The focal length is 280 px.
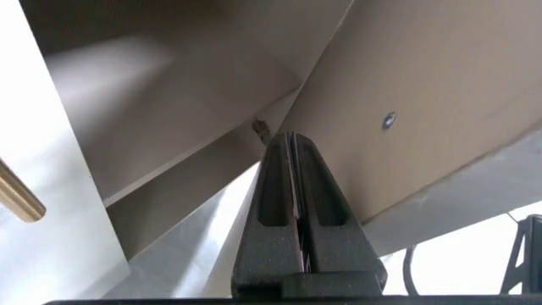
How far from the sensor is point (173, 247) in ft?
2.224

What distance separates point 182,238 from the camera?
69.4cm

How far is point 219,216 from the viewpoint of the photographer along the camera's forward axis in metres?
0.756

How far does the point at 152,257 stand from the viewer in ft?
2.131

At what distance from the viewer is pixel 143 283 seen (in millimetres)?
622

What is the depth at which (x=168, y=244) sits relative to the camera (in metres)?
0.675

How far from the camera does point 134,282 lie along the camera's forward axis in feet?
2.015

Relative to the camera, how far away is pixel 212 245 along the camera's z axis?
2.367 ft

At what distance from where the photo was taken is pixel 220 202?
0.770 meters
